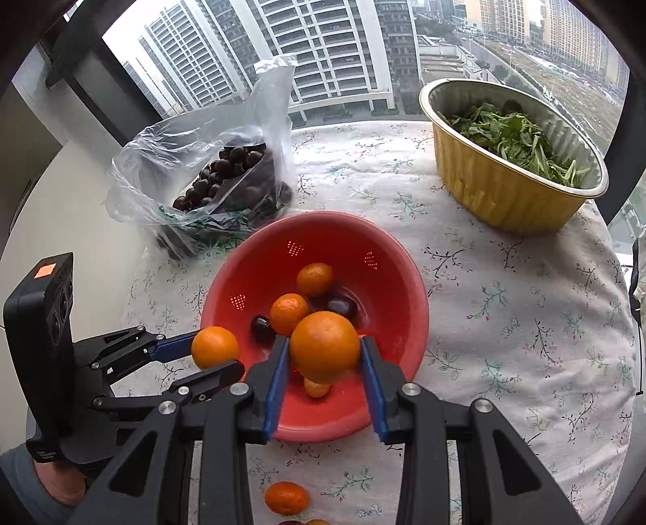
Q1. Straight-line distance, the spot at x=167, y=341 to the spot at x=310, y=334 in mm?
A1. 129 millimeters

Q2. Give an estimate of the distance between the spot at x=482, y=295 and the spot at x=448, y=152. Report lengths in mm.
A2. 149 millimeters

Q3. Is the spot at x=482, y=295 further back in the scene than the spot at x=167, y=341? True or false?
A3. True

